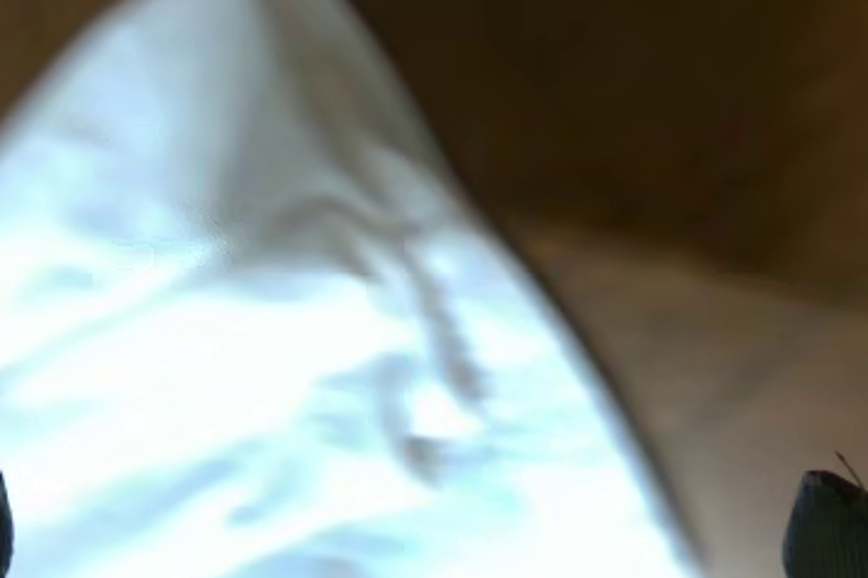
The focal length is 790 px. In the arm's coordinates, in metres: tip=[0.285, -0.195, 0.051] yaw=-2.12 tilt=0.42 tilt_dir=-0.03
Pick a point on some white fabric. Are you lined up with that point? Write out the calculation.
White fabric: pixel (196, 313)
Going straight down, the gripper lands at: (467, 397)
Error right in the picture ≈ -0.058 m
Error up in the picture ≈ 0.015 m
Picture right, in the arm's axes = (cos(yaw), sin(yaw)) = (cos(-2.12), sin(-2.12)) = (-0.522, -0.853)
Picture up, in the arm's axes = (-sin(yaw), cos(yaw)) = (0.853, -0.522)
Move = error right * picture right + error up * picture up = -0.058 * (-0.522, -0.853) + 0.015 * (0.853, -0.522) = (0.043, 0.042) m
Target = tip + move = (0.285, -0.195) + (0.043, 0.042) = (0.328, -0.153) m
Distance to move = sqrt(0.043^2 + 0.042^2) = 0.060 m
Lined up (within 0.02 m)? 0.060 >= 0.02, so no
